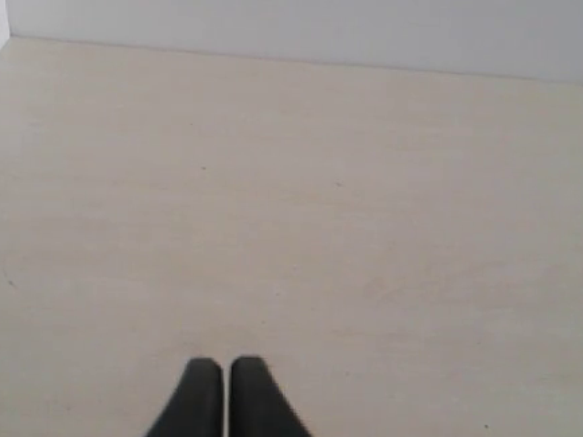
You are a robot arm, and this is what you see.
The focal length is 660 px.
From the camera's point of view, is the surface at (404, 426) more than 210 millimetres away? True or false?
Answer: true
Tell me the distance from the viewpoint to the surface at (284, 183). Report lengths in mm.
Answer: Close to 480 millimetres.
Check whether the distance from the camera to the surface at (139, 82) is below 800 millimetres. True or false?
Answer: true
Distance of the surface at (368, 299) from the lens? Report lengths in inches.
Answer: Depth: 15.3 inches.
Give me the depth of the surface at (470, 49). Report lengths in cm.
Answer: The depth is 67.6 centimetres.
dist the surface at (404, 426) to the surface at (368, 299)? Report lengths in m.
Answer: My estimate is 0.088 metres.
